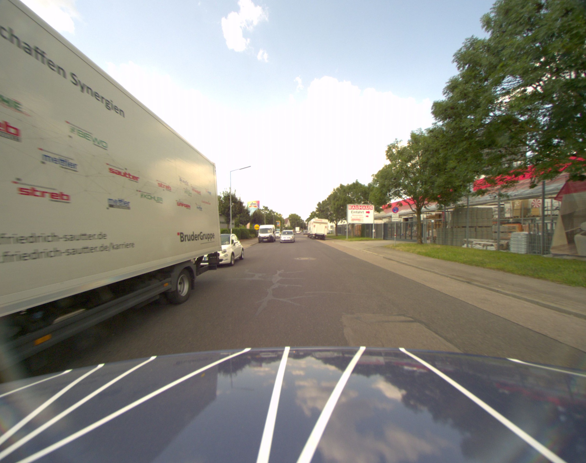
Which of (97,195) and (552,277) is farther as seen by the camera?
(552,277)

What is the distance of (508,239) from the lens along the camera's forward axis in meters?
17.2

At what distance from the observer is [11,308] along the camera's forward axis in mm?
1777

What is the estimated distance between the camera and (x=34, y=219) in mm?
1992

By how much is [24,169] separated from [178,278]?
2812 millimetres

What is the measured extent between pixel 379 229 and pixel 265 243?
18.2m

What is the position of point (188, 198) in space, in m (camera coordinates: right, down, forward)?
(-2.42, -0.76, 5.11)

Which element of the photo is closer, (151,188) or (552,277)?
(151,188)

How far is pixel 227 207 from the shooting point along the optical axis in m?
29.6

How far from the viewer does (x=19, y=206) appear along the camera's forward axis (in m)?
1.89

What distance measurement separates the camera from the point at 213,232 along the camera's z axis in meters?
6.47

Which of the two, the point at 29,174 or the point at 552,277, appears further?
the point at 552,277

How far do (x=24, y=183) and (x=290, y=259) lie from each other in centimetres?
1124

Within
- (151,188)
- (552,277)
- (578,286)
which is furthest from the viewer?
(552,277)

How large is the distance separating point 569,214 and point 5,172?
18015 millimetres

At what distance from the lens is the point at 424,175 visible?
17.3 meters

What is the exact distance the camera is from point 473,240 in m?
17.2

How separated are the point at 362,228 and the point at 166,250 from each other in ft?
139

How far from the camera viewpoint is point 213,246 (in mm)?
6534

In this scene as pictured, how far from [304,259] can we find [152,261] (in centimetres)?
887

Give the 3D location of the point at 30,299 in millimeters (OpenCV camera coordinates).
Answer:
(-2337, 605, 1910)

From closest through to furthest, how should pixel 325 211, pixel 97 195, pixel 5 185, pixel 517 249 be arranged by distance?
1. pixel 5 185
2. pixel 97 195
3. pixel 517 249
4. pixel 325 211

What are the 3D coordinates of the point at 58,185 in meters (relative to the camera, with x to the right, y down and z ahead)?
(-2.38, -0.47, 2.21)
